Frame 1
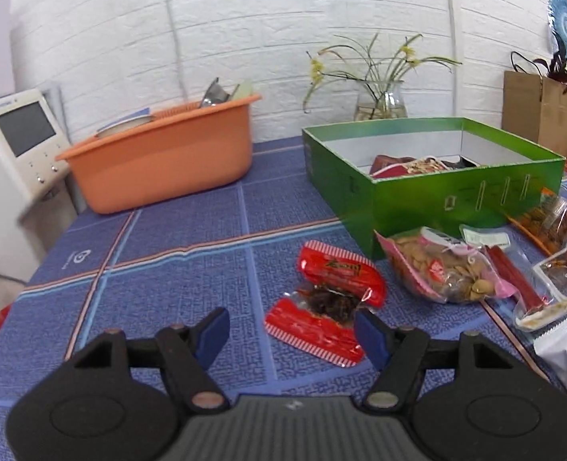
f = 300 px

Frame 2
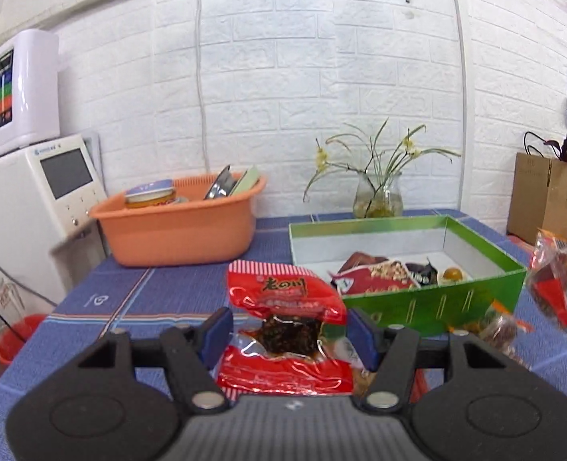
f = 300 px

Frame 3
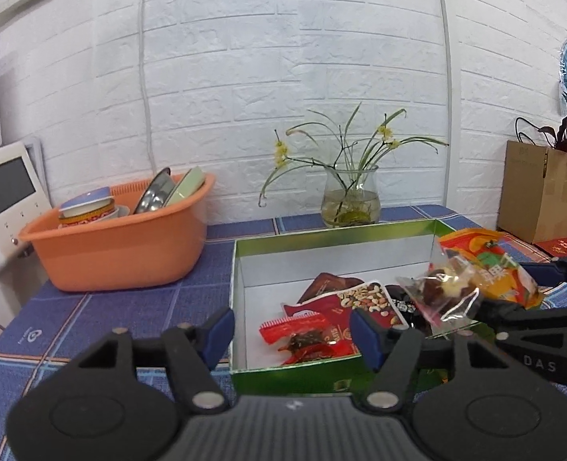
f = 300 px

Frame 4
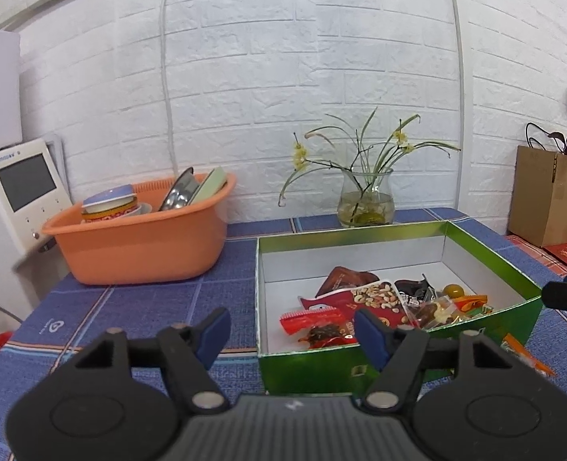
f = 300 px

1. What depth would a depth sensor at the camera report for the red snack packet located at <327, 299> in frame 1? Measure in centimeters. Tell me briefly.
Roughly 19.0 cm.
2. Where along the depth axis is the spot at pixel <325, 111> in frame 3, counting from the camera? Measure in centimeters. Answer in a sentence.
It's 56.8 cm away.
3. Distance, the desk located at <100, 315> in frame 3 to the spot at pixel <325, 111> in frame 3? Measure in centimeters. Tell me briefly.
53.9 cm
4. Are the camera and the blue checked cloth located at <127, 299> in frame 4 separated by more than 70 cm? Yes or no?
no
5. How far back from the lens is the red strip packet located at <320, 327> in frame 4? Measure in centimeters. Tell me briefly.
About 27.1 cm from the camera.
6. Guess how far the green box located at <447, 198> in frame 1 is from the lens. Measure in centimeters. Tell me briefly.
Estimated at 21.5 cm.
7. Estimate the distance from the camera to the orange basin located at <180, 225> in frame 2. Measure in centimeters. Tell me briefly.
About 45.3 cm from the camera.
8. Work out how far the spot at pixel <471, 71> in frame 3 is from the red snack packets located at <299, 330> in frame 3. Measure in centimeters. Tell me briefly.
Estimated: 71.5 cm.
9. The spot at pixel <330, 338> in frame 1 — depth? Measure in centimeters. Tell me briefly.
Close to 17.2 cm.
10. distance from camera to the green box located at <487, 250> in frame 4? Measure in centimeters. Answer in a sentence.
The camera is 30.4 cm from the green box located at <487, 250> in frame 4.
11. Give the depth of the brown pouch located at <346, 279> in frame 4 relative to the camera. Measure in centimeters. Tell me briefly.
About 36.5 cm.
